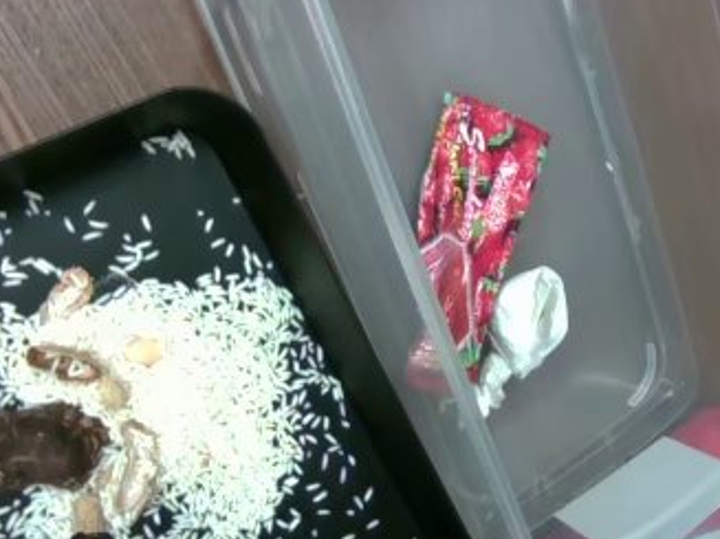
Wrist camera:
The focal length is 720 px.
Check whether the distance from the camera to point column 481, row 504 is below 200 mm. Return a boolean. False
Check whether the distance from the camera to point column 584, row 232 is below 200 mm. Return a boolean. False
Check whether the distance from the camera to point column 353, row 254 is below 100 mm. Return a boolean. False
Check whether the distance from the camera to point column 371, row 280 is below 390 mm. Return a boolean. True
Check whether the distance from the camera to point column 364, row 82 is below 400 mm. Return a boolean. True
Check whether the distance from the camera to point column 448, row 269 is below 400 mm. Return a boolean. True
What's the distance from my viewpoint to point column 467, row 256 in mm? Approximately 325 mm.
Checking: how far is point column 371, row 280 from point column 353, row 254 in mm? Approximately 14 mm.
